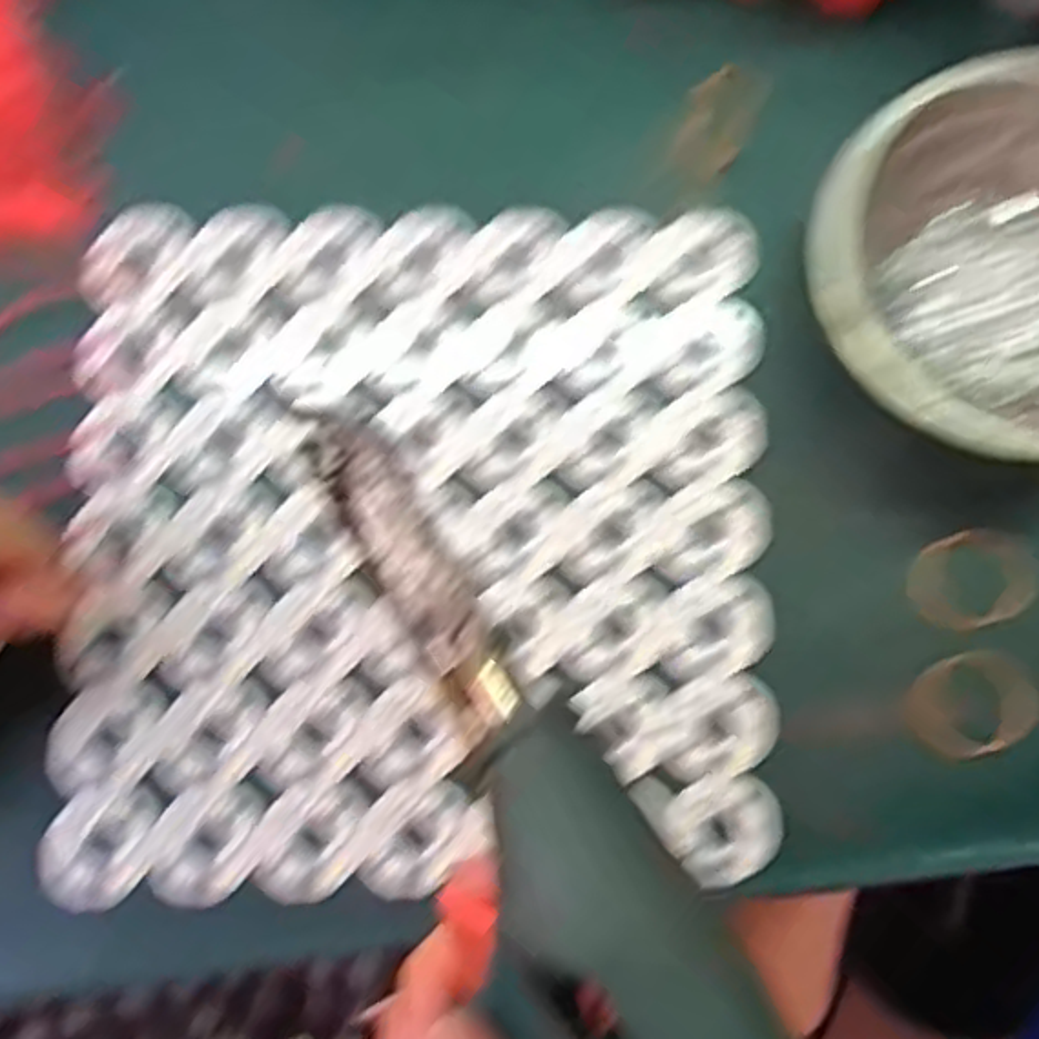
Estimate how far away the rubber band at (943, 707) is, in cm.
33.4
